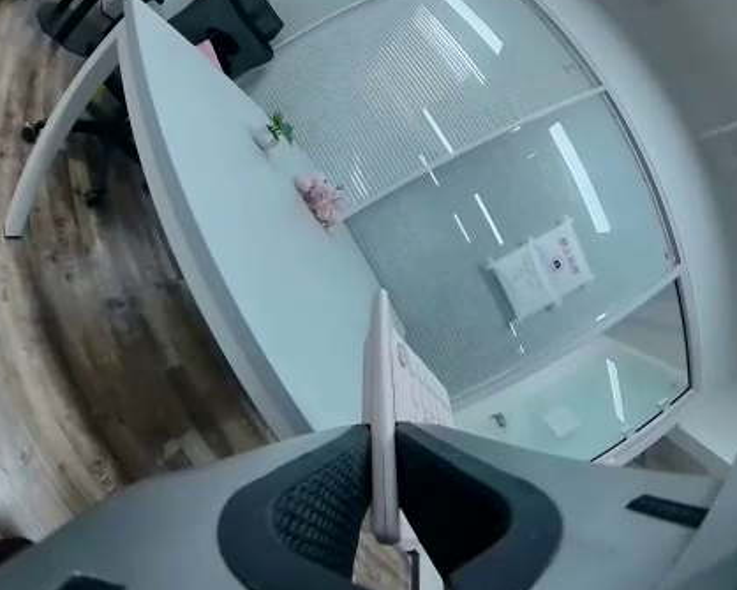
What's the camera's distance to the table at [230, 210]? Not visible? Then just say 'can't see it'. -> 36 centimetres
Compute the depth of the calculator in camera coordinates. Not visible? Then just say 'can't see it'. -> 11 centimetres
